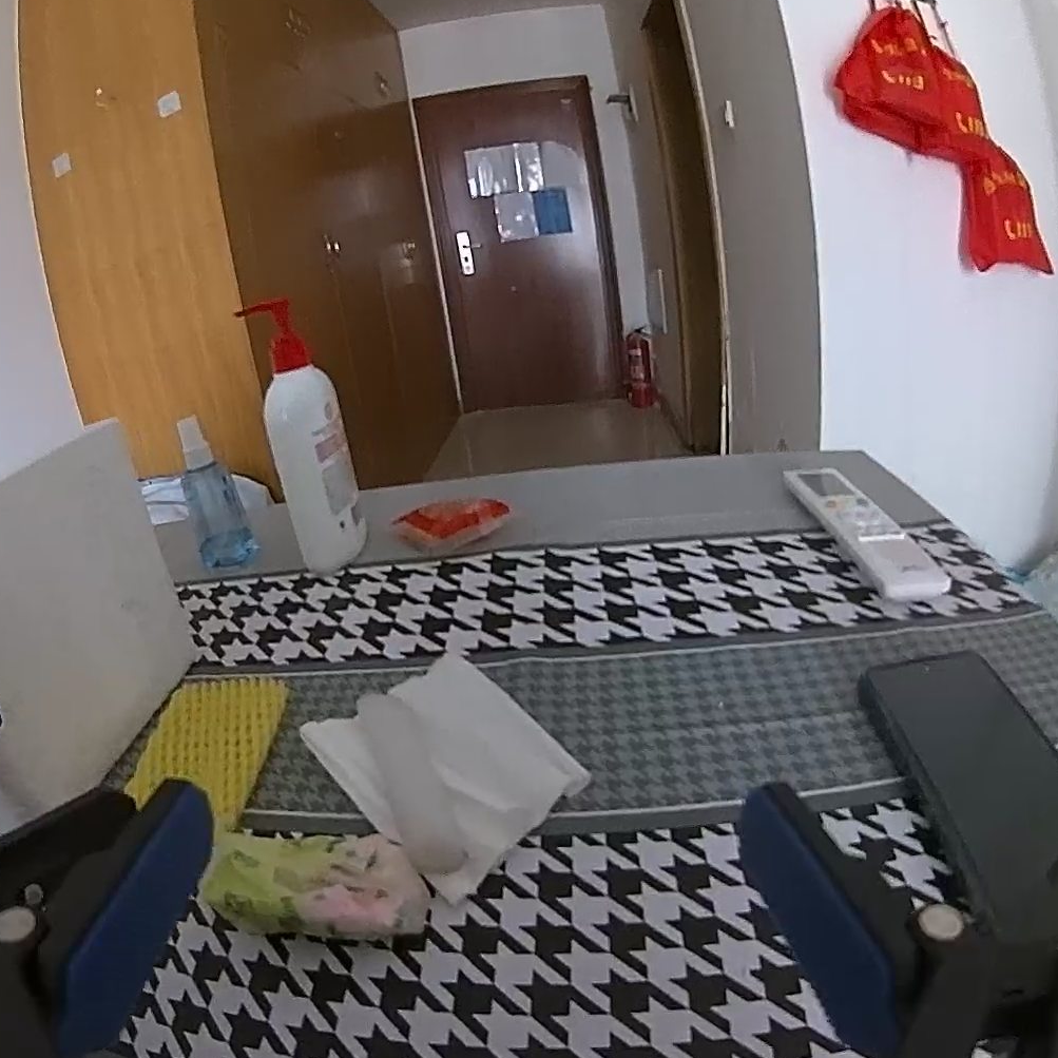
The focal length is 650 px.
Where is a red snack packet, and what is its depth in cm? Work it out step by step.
Location: (454, 520)
Endpoints: (398, 536), (509, 511)
Size in the image = √((509 − 398)² + (536 − 511)²) = 114 px
Actual size ≈ 8.5 cm
Depth = focal length × actual size / size in the image = 650 × 8.5 / 114 = 48.5 cm
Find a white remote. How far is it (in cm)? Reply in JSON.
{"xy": [863, 530], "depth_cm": 35.6}
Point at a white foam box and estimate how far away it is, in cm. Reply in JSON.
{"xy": [19, 600], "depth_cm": 24.6}
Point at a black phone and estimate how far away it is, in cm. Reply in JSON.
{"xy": [991, 789], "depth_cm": 18.4}
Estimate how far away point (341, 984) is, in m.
0.186
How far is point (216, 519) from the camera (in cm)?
48.9
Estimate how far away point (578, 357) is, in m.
3.666
